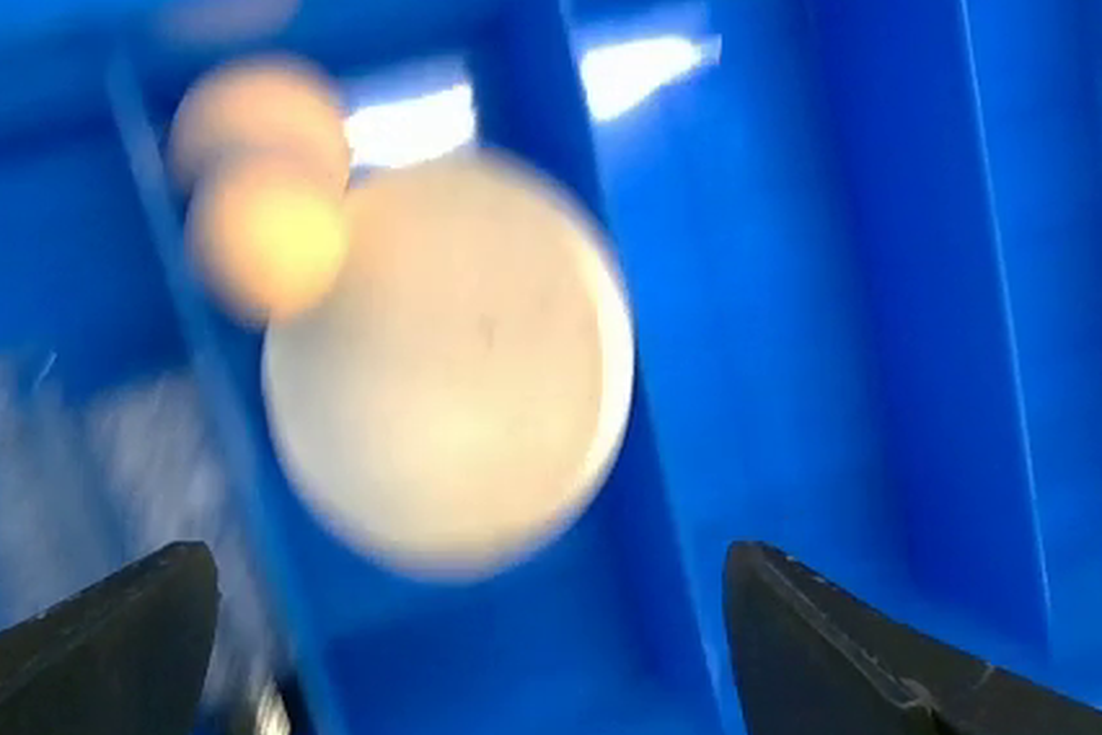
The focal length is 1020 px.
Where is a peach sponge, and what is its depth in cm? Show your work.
Position in the image: (267, 231)
Edge pixels: (269, 161), (269, 322)
Apparent size = 322 - 161 = 161 px
Actual size: about 3.1 cm
Distance = focal length * actual size / apparent size = 1020 * 3.1 / 161 = 19.6 cm
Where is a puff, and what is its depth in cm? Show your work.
Position in the image: (448, 361)
Edge pixels: (351, 544), (563, 192)
Apparent size = sqrt((563 - 351)^2 + (544 - 192)^2) = 411 px
Actual size: about 8.8 cm
Distance = focal length * actual size / apparent size = 1020 * 8.8 / 411 = 21.8 cm
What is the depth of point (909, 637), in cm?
10.1
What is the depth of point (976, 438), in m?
0.240
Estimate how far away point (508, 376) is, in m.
0.206
